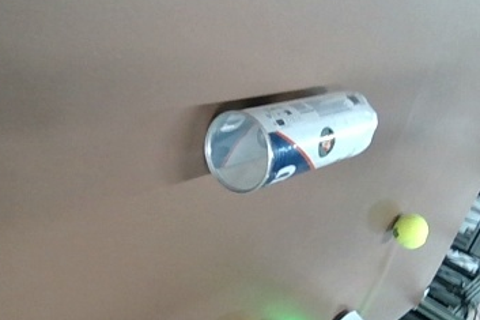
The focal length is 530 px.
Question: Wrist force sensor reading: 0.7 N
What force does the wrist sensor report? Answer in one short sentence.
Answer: The wrist sensor reports a force of 0.7 N.

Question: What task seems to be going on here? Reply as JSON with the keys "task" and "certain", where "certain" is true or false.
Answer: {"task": "possibly approaching a can to pick it up", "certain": false}

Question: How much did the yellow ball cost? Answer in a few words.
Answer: Can't tell from the photo.

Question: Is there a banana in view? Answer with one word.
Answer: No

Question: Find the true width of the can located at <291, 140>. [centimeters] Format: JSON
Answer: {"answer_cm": 7.0}

